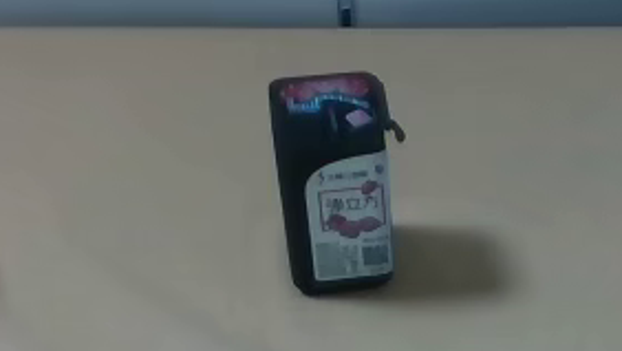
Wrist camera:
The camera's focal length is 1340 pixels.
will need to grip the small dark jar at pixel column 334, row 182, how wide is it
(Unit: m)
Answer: 0.040 m
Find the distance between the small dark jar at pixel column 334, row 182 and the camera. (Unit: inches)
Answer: 19.9 in
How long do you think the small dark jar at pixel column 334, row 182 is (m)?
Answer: 0.085 m
